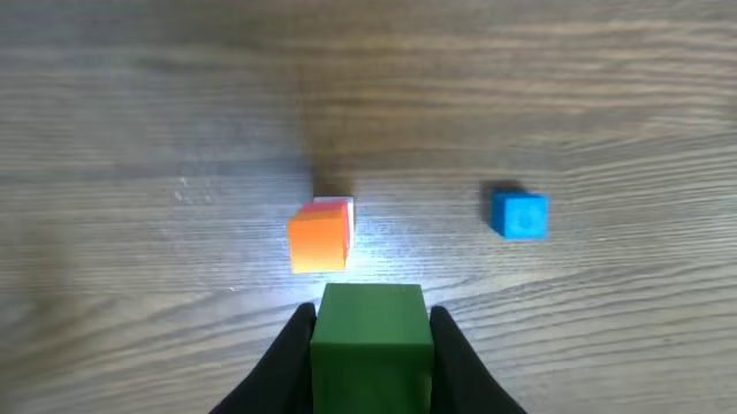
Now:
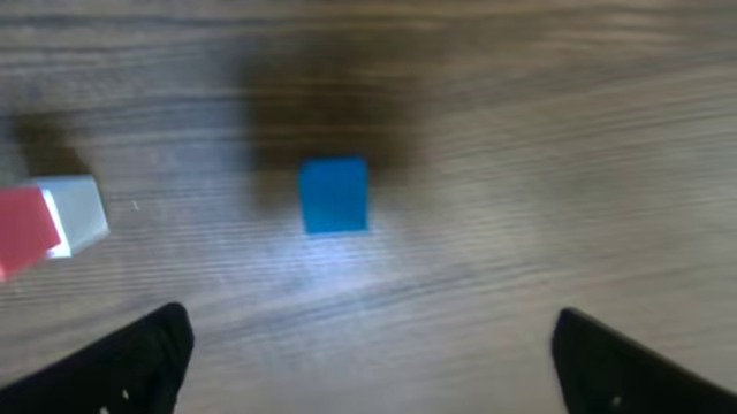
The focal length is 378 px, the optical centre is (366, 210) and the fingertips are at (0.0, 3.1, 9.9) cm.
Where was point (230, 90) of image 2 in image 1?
[452, 146]
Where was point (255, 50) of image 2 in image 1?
[470, 122]
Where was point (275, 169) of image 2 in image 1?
[472, 195]
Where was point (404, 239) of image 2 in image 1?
[552, 249]
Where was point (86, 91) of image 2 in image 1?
[362, 143]
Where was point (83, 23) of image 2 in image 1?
[369, 102]
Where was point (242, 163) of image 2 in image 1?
[450, 192]
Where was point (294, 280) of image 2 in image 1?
[476, 276]
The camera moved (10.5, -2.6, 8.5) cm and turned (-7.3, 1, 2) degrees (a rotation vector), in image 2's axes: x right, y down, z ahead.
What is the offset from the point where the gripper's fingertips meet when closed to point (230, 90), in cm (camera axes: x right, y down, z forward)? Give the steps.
Match in image 1: (452, 146)
Lens distortion: small
Corrected for the turn = (452, 146) rotated by (7.3, -1, -2) degrees = (444, 92)
Shift in x = 444 - 230 = 214 px
Pixels from centre = 444 - 366 = 78 px
Depth = (focal length · move right - pixels from centre · move ahead) / shift = (378 · 10.5 - 78 · 8.5) / 214 = (3969 - 663) / 214 = 3306 / 214 = 15.4 cm
Right of the camera = (x - centre x) · depth / focal length = (230 - 366) · 15.4 / 378 = -5.5 cm
Down from the camera = (y - centre y) · depth / focal length = (90 - 210) · 15.4 / 378 = -4.9 cm
From the fingertips = (right, down, depth) - fingertips = (-5.5, -4.9, 15.4) - (0.0, 3.1, 9.9) = (-5.5, -8.0, 5.5) cm
Between the fingers? no
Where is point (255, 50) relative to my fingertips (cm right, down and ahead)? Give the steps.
Match in image 1: (470, 122)
Lens distortion: small
Corrected for the turn = (470, 122) rotated by (7.3, -1, -2) degrees = (463, 66)
Shift in x = 463 - 255 = 208 px
Pixels from centre = 463 - 366 = 97 px
Depth = (focal length · move right - pixels from centre · move ahead) / shift = (378 · 10.5 - 97 · 8.5) / 208 = (3969 - 824.5) / 208 = 3144.5 / 208 = 15.1 cm
Right of the camera = (x - centre x) · depth / focal length = (255 - 366) · 15.1 / 378 = -4.4 cm
Down from the camera = (y - centre y) · depth / focal length = (50 - 210) · 15.1 / 378 = -6.4 cm
From the fingertips = (right, down, depth) - fingertips = (-4.4, -6.4, 15.1) - (0.0, 3.1, 9.9) = (-4.4, -9.5, 5.2) cm
Between the fingers? no
